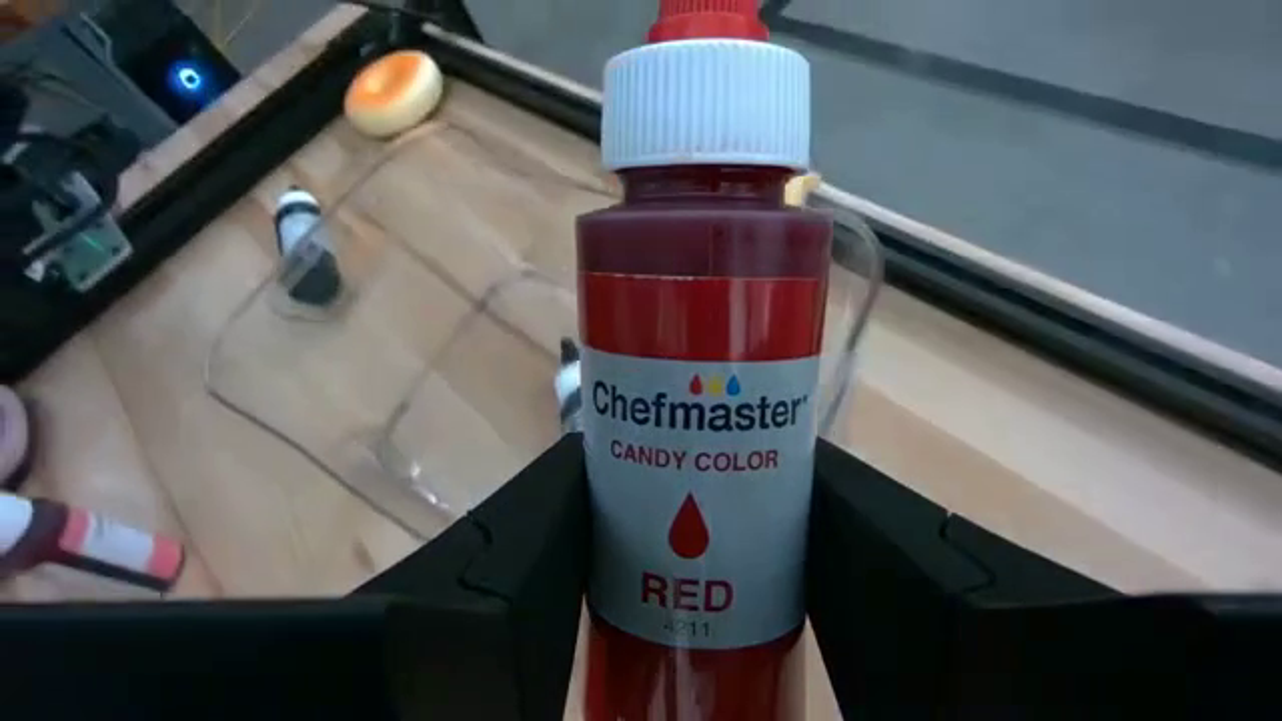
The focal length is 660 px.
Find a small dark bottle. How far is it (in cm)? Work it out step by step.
Location: (307, 249)
Edge pixels: (280, 255), (330, 241)
Size in the image = √((330 - 280)² + (255 - 241)²) = 52 px
Physical size ≈ 3.3 cm
Depth = focal length × physical size / size in the image = 660 × 3.3 / 52 = 41.9 cm
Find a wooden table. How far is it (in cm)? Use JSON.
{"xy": [163, 451], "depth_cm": 42.0}
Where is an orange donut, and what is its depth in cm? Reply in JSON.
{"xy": [395, 91], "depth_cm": 51.8}
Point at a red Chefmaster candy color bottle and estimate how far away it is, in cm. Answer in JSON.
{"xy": [702, 403], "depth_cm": 8.2}
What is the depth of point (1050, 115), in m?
1.443
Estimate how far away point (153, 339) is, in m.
0.487
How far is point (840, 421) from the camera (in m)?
0.316
